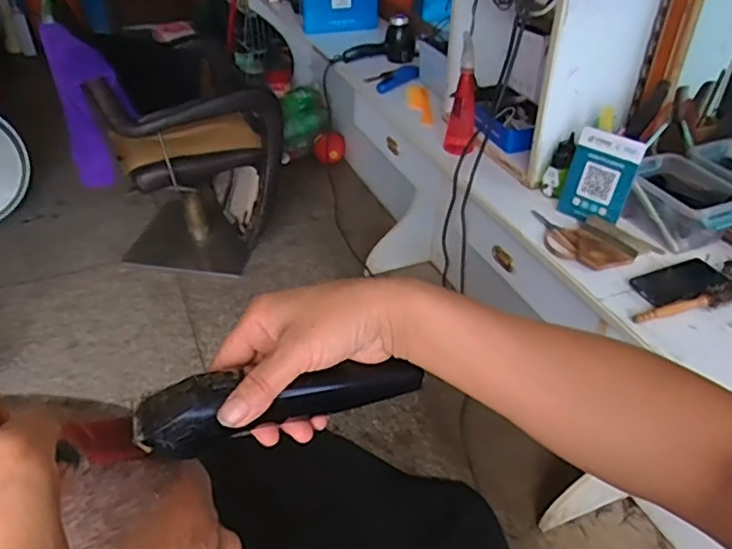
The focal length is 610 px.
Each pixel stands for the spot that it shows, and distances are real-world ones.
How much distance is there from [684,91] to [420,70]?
69.3 cm

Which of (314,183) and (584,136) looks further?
(314,183)

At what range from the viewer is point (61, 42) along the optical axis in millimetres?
1694

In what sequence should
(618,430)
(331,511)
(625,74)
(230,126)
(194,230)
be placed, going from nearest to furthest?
(618,430) → (331,511) → (625,74) → (230,126) → (194,230)

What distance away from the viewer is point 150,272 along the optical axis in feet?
7.276

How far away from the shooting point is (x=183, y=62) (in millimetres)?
2211

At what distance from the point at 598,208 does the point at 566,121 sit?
19.0 cm

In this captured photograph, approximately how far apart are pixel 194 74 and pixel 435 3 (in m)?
0.895

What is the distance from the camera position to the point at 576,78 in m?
1.162

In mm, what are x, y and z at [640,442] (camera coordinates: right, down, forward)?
(144, 89, 322)

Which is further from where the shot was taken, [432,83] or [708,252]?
[432,83]

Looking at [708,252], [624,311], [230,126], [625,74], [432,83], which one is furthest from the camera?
[230,126]

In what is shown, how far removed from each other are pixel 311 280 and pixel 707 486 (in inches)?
82.47

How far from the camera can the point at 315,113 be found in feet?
8.860

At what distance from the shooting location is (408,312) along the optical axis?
0.351m

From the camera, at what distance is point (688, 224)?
104.6 cm

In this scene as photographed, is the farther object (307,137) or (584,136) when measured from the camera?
(307,137)

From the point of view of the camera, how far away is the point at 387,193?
8.264 ft

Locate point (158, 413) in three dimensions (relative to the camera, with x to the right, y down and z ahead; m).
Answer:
(-0.115, 0.077, 0.342)

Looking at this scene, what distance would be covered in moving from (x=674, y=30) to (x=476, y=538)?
3.149 ft

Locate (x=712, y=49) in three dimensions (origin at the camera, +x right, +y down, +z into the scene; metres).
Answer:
(0.703, -0.457, 1.246)

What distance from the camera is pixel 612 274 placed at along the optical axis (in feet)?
3.417

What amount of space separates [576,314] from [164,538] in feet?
2.935
